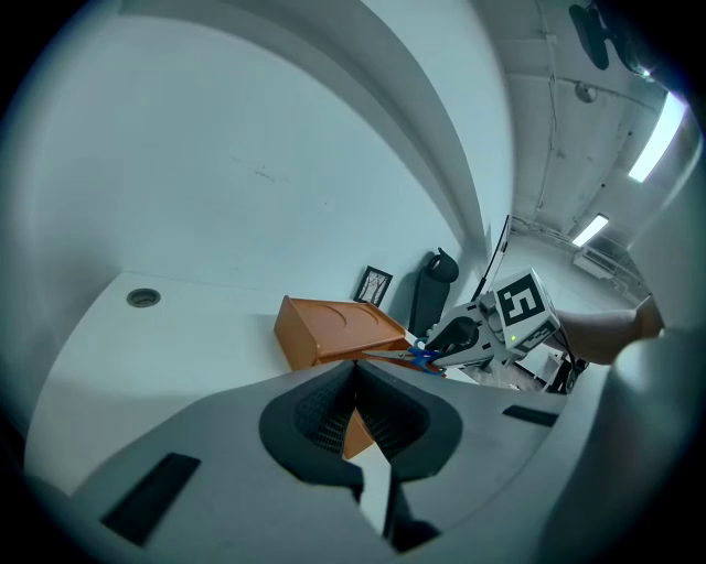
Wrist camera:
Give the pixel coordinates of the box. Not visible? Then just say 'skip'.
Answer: column 330, row 332
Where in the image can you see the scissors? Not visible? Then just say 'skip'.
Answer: column 410, row 354
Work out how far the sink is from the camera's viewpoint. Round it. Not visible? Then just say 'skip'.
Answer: skip
